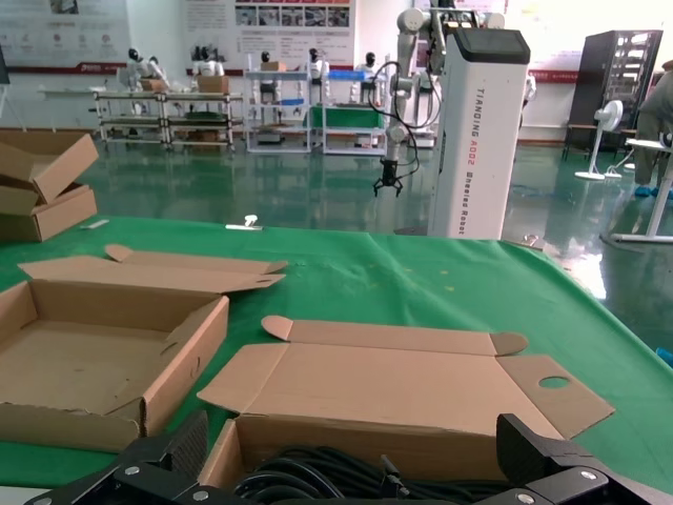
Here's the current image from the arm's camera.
Depth comparison of the spot at pixel (63,419) and the spot at pixel (185,261): the farther is the spot at pixel (185,261).
The range from the camera to the spot at pixel (546,128) is 5.52 m.
Depth comparison of the spot at pixel (631,266) and the spot at pixel (421,37): the farther is the spot at pixel (631,266).
In camera coordinates, the spot at pixel (183,94) has a depth of 5.20 m.
Along the camera's viewing axis, the spot at pixel (518,204) is 3.51 m out.
A string stretched from the spot at pixel (183,94) to the spot at pixel (185,261) would measure 5.26 m.
